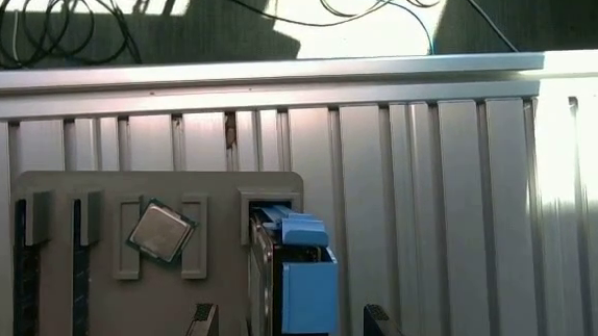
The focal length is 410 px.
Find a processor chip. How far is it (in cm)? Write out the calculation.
Position in the image: (153, 231)
Edge pixels: (137, 219), (184, 246)
Span in the image = √((184 - 137)² + (246 - 219)²) = 54 px
Real span ≈ 3.8 cm
Distance from the camera = focal length · real span / span in the image = 410 · 3.8 / 54 = 28.9 cm
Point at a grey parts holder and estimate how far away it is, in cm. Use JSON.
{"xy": [67, 191], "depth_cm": 29.4}
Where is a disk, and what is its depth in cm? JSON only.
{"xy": [280, 321], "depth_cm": 15.5}
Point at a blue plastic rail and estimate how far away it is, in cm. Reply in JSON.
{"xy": [308, 292], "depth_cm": 15.3}
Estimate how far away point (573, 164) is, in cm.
33.2
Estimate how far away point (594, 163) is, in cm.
33.3
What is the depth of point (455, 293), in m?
0.32
